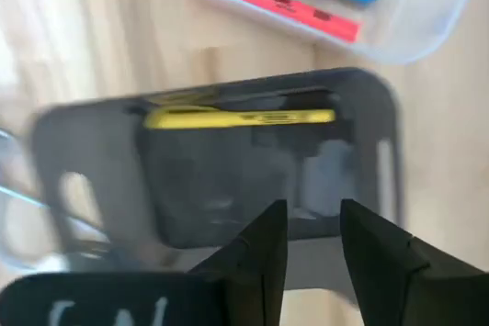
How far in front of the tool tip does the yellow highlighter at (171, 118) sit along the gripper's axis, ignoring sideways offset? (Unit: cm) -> 11.9cm
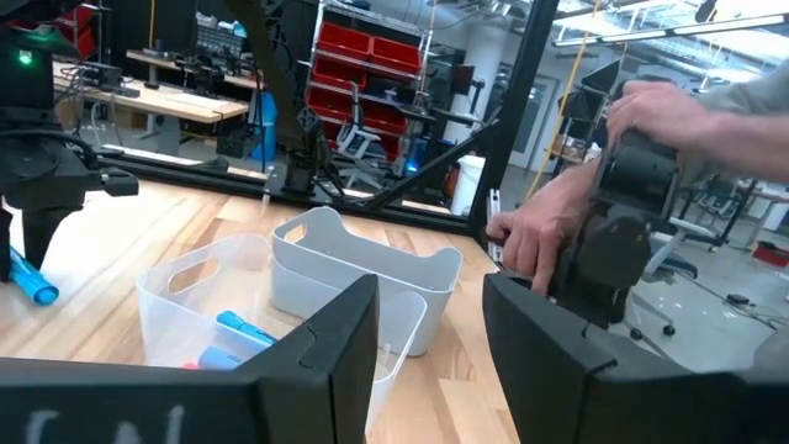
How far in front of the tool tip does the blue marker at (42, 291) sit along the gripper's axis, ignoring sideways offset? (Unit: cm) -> 21.1cm
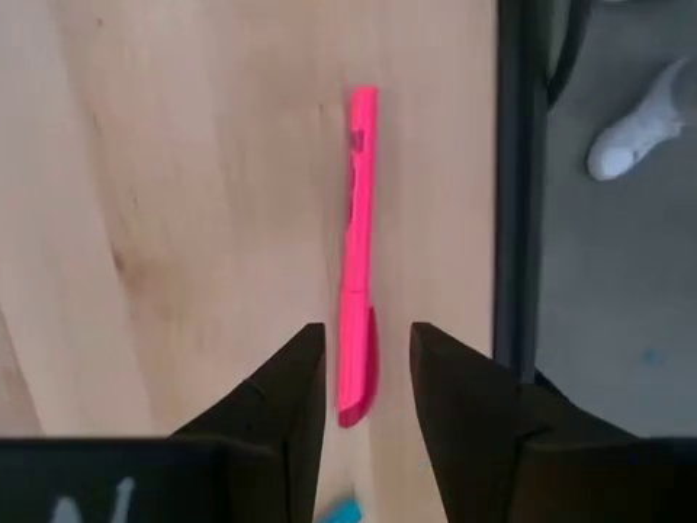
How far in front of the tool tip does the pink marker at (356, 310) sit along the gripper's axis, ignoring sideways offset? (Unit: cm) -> 7.8cm
